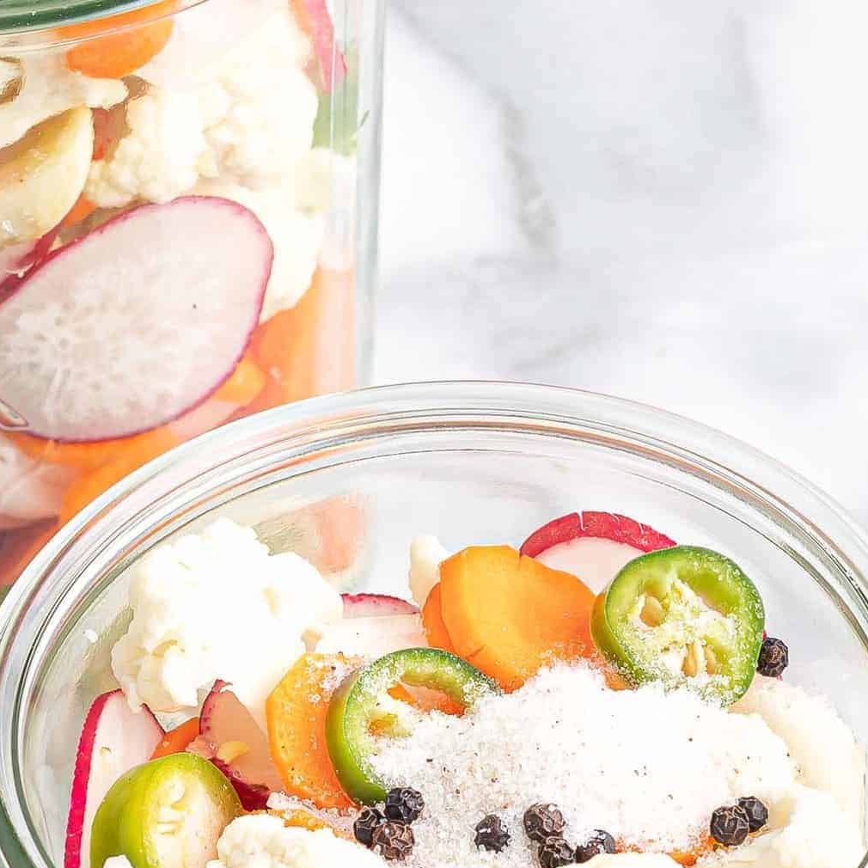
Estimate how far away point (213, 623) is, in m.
0.575
